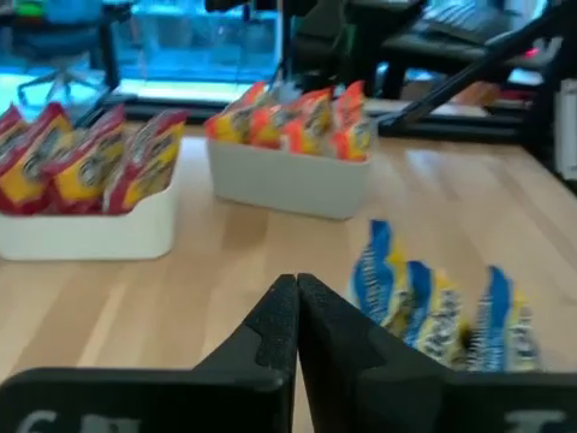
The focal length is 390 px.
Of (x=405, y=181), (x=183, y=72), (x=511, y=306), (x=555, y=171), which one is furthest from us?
(x=183, y=72)

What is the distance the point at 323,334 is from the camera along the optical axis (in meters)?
0.07

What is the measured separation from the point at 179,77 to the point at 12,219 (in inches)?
111.64

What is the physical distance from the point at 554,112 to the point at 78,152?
68.0cm

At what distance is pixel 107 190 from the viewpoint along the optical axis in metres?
0.35

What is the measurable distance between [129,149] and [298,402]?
26.5 cm

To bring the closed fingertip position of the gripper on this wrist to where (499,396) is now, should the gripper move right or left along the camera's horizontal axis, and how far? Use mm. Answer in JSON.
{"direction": "right", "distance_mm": 18}

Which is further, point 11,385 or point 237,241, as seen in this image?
point 237,241

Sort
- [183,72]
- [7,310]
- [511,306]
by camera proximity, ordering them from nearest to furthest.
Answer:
[511,306] → [7,310] → [183,72]

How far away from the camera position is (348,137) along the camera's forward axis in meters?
0.41

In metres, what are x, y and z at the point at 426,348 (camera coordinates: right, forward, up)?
(0.078, 0.228, -0.075)

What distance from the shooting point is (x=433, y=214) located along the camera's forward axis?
49.8 centimetres

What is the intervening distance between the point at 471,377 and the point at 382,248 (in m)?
0.21

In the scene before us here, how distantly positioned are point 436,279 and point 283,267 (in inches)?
6.59

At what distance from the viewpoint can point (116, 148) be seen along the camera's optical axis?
381mm

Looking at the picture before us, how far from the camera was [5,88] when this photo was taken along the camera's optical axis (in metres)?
2.93

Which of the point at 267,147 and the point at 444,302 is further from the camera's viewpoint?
the point at 267,147

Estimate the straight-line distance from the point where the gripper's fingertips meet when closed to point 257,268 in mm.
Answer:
286

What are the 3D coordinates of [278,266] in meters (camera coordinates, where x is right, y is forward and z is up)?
(-0.011, 0.397, -0.051)

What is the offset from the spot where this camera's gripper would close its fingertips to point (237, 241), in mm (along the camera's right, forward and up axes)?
(-58, 313, -7)

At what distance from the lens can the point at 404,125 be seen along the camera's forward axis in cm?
65.9

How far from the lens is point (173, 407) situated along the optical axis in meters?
0.04

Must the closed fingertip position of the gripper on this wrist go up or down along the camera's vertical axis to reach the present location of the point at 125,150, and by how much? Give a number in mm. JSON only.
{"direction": "up", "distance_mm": 83}

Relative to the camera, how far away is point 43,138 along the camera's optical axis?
1.191 feet

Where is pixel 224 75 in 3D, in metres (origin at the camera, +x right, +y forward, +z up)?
(-0.497, 2.954, 1.082)

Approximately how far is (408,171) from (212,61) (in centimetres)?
275.6

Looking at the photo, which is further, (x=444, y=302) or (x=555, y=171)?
(x=555, y=171)
